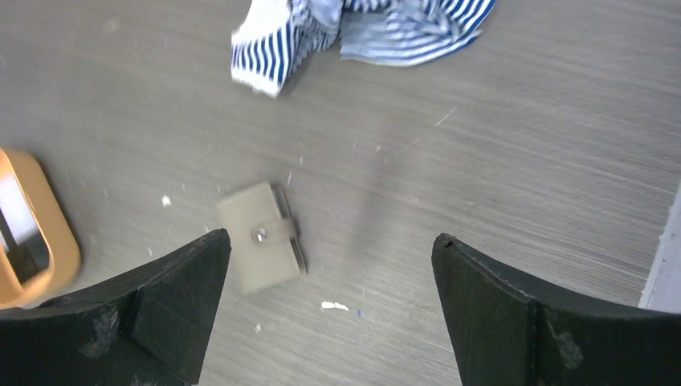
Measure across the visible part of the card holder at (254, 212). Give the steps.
Real span ≈ 10.4 cm
Edge pixels: (243, 190), (274, 283)
Span in pixels = sqrt((274 - 243)^2 + (283 - 190)^2) = 98 px
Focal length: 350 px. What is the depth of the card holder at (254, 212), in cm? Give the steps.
Distance = focal length * real span / span in pixels = 350 * 10.4 / 98 = 37.1 cm
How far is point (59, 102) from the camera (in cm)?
44.2
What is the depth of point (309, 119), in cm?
39.7
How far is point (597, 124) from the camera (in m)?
0.356
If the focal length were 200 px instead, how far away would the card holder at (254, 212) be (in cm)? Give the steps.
Distance = focal length * real span / span in pixels = 200 * 10.4 / 98 = 21.2 cm
